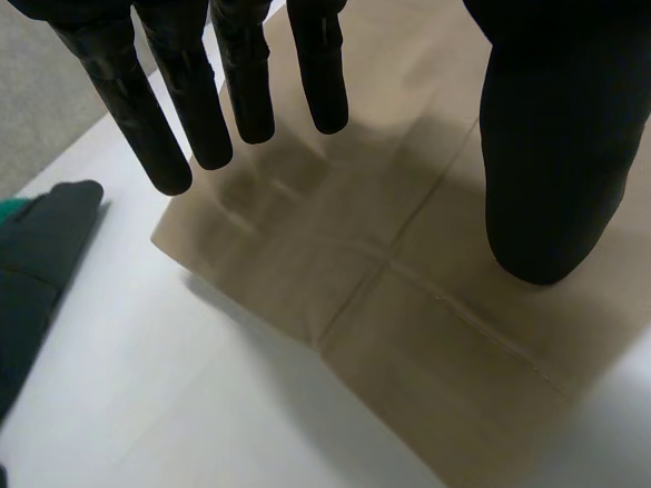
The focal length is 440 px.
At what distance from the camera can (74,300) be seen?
26.3 centimetres

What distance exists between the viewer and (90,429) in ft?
0.622

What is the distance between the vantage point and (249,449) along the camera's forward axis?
157 millimetres

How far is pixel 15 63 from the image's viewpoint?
53.1cm

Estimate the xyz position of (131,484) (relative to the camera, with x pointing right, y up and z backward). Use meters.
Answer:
(-0.074, -0.092, -0.165)

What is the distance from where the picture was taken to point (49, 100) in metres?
0.563

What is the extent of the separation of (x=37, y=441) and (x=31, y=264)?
110mm

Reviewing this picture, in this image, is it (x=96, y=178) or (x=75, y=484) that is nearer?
(x=75, y=484)

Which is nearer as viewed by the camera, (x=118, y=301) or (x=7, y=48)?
(x=118, y=301)

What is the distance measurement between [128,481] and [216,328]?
6.7cm

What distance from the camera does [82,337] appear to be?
234 millimetres

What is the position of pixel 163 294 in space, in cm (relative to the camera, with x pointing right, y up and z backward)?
(-8.5, -2.6, -22.7)

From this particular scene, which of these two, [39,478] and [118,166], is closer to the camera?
[39,478]

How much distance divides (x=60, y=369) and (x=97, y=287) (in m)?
0.054

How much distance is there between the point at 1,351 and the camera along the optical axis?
8.86 inches

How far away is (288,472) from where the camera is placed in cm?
14.8

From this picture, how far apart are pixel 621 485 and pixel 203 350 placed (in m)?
0.155
